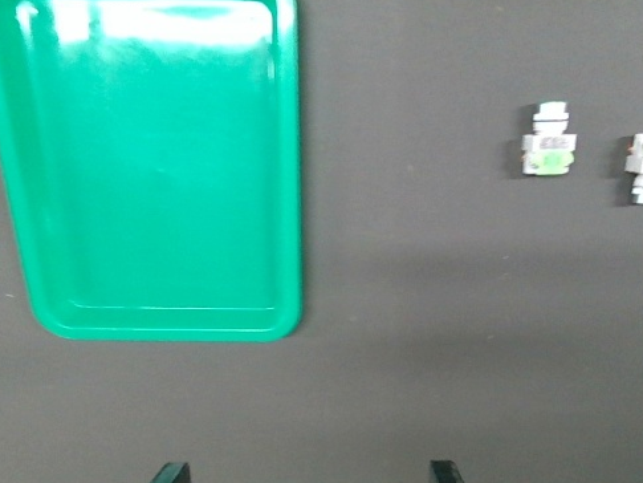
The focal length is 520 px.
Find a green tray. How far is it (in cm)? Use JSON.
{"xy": [143, 101], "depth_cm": 46.4}
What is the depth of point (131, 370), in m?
0.561
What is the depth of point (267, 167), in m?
0.484
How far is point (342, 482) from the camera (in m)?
0.614
